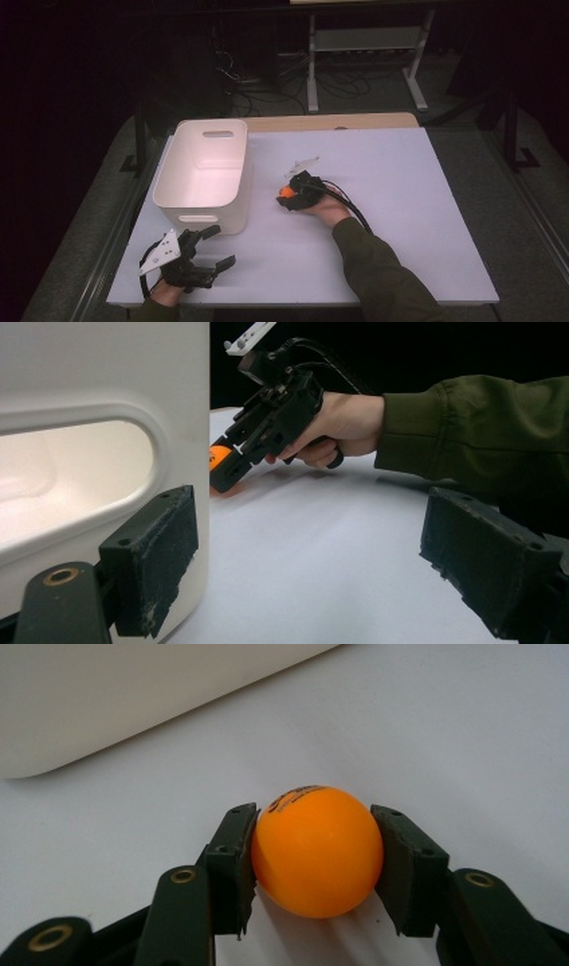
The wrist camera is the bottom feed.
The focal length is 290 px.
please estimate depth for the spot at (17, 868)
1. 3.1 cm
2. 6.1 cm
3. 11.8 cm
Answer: 3.
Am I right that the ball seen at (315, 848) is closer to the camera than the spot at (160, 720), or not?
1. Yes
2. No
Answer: 1.
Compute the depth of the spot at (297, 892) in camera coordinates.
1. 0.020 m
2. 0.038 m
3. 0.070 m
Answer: 3.
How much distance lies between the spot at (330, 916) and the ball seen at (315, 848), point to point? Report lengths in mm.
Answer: 20 mm
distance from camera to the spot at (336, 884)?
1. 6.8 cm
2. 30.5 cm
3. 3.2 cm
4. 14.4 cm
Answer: 1.
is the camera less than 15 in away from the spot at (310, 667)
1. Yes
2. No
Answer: 1.
